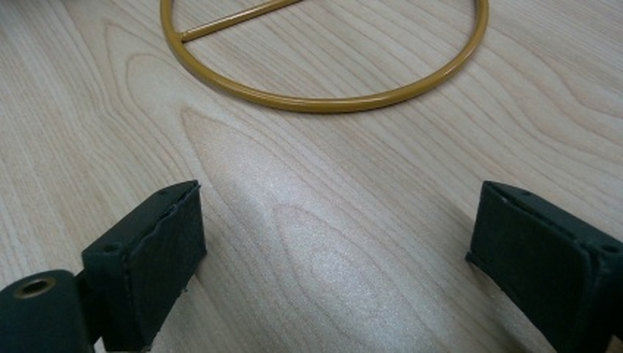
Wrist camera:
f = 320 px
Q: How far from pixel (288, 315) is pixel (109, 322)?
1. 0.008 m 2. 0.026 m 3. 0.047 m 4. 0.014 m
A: 3.
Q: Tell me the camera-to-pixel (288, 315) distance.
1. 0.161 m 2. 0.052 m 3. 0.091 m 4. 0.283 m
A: 3.
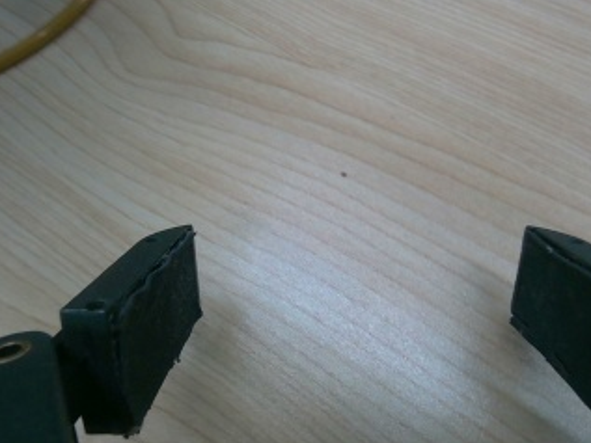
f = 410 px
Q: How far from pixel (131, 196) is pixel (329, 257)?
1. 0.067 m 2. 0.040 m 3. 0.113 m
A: 1.
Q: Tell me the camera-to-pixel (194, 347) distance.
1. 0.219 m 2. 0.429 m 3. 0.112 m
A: 3.
